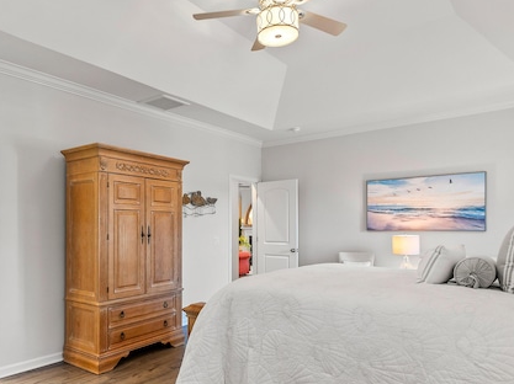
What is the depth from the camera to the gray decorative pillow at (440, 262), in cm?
219.7
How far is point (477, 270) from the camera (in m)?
2.012
